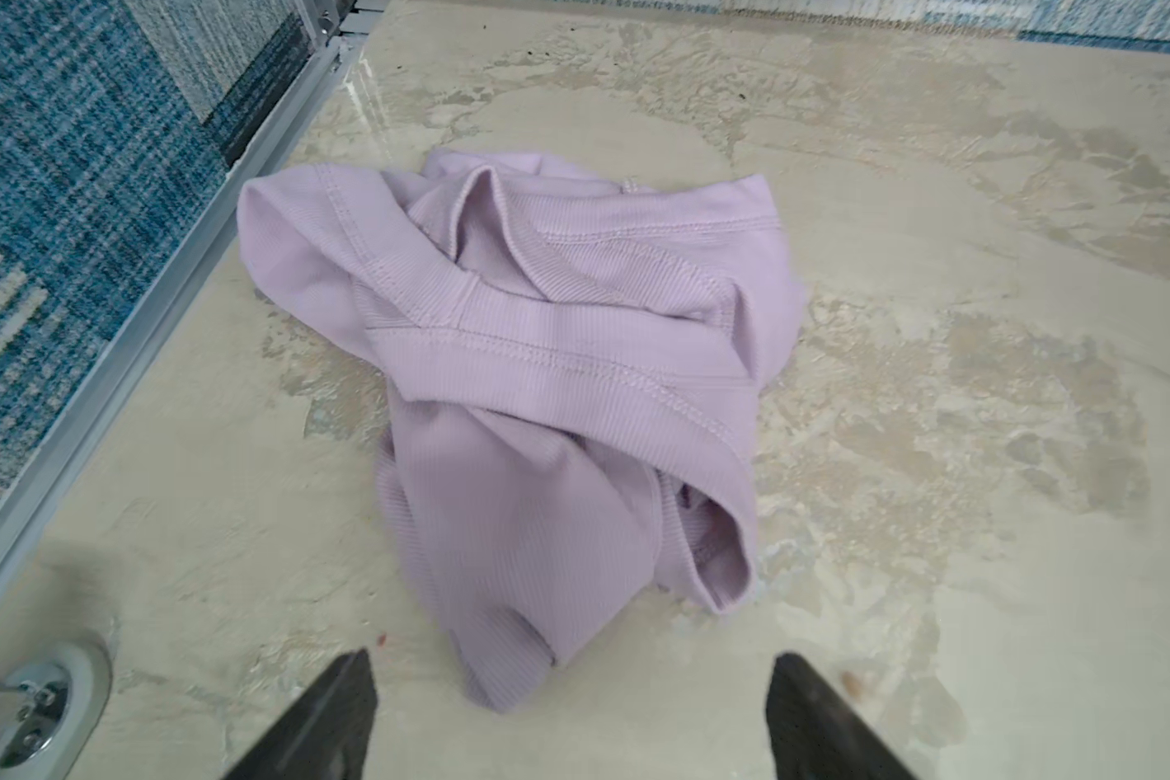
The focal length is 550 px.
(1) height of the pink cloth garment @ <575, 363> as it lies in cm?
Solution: About 6.2 centimetres
